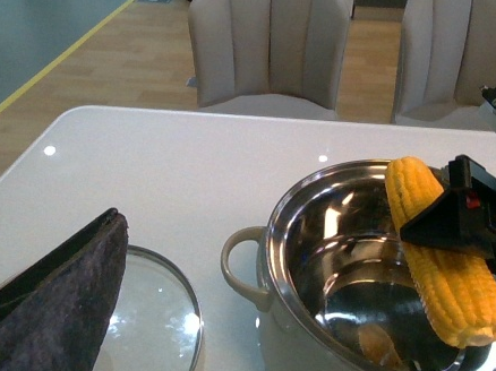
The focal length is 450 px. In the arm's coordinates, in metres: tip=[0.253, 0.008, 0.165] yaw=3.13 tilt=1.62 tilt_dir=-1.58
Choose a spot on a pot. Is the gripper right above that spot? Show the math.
Pot: at (280, 244)
Spot straight below the gripper: below the image
Gap right in the image ≈ 0.006 m
Gap up in the image ≈ 0.211 m
Image right, in the arm's axes = (cos(yaw), sin(yaw)) = (cos(3.13), sin(3.13)) = (-1.000, 0.012)
Image up, in the arm's axes = (-sin(yaw), cos(yaw)) = (-0.012, -1.000)
Move = gap right · image right + gap up · image up = 0.006 · (-1.000, 0.012) + 0.211 · (-0.012, -1.000) = (-0.009, -0.211) m
Target = tip + move = (0.253, 0.008) + (-0.009, -0.211) = (0.244, -0.203) m
Length of the move = √((-0.009)² + (-0.211)²) = 0.211 m
Lined up (within 0.02 m)? 0.211 ≥ 0.02, so no
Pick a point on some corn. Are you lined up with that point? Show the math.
Corn: at (452, 270)
Spot straight below the gripper: below the image
Gap right in the image ≈ 0.109 m
Gap up in the image ≈ 0.128 m
Image right, in the arm's axes = (cos(yaw), sin(yaw)) = (cos(3.13), sin(3.13)) = (-1.000, 0.012)
Image up, in the arm's axes = (-sin(yaw), cos(yaw)) = (-0.012, -1.000)
Move = gap right · image right + gap up · image up = 0.109 · (-1.000, 0.012) + 0.128 · (-0.012, -1.000) = (-0.111, -0.127) m
Target = tip + move = (0.253, 0.008) + (-0.111, -0.127) = (0.142, -0.119) m
Length of the move = √((-0.111)² + (-0.127)²) = 0.169 m
Lined up (within 0.02 m)? 0.169 ≥ 0.02, so no
